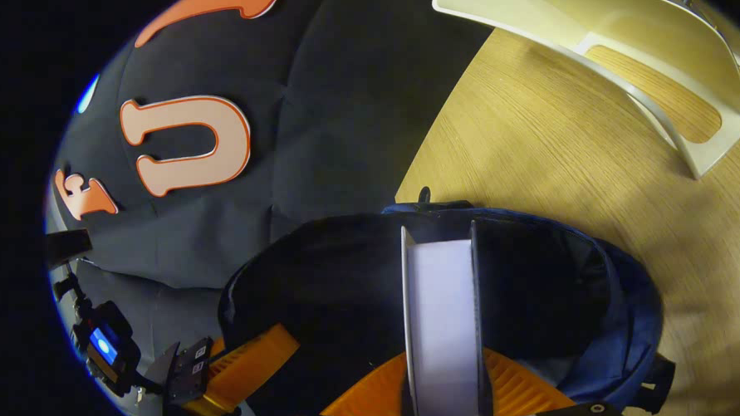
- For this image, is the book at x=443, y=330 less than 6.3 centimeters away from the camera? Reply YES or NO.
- NO
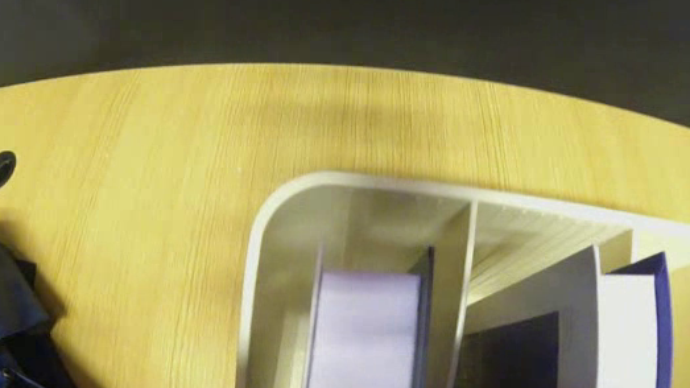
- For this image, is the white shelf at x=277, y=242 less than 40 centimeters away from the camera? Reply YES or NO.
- YES
